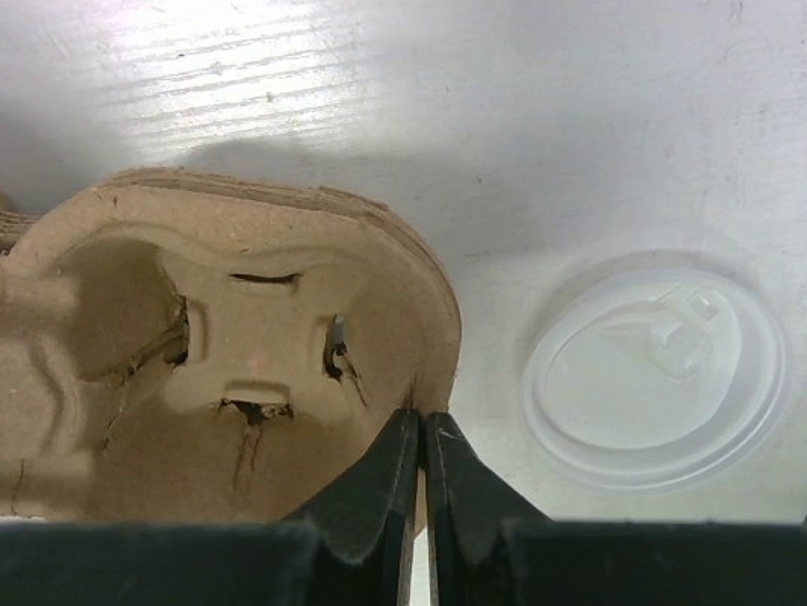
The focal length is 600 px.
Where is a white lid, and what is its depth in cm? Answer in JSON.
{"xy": [654, 382], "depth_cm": 21.5}
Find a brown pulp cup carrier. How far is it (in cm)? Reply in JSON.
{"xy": [180, 347], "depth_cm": 17.3}
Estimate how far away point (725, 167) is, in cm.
18.6
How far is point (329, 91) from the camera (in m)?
0.168
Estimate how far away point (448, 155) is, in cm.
17.9
